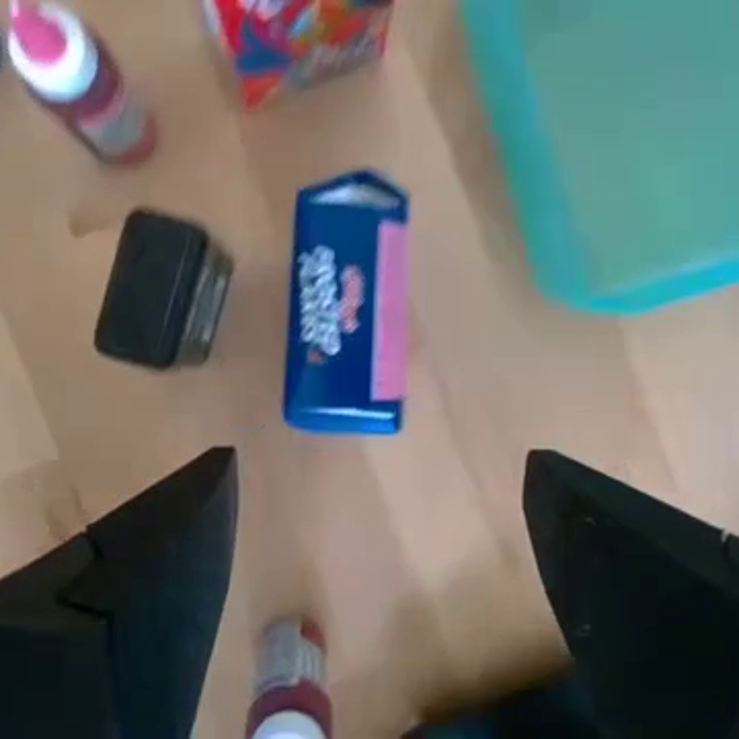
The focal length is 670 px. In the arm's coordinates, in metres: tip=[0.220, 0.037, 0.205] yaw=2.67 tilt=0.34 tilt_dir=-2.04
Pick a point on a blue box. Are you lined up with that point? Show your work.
Blue box: pixel (343, 382)
Spot straight below the gripper: (361, 420)
Gap right in the picture ≈ -0.005 m
Gap up in the picture ≈ 0.011 m
Picture right, in the arm's axes = (cos(yaw), sin(yaw)) = (cos(2.67), sin(2.67)) = (-0.891, 0.454)
Picture up, in the arm's axes = (-sin(yaw), cos(yaw)) = (-0.454, -0.891)
Move = gap right × picture right + gap up × picture up = -0.005 × (-0.891, 0.454) + 0.011 × (-0.454, -0.891) = (-0.001, -0.012) m
Goal = tip + move = (0.220, 0.037) + (-0.001, -0.012) = (0.219, 0.025) m
Length of the move = √((-0.001)² + (-0.012)²) = 0.012 m
Lined up (within 0.02 m)? 0.012 < 0.02, so yes
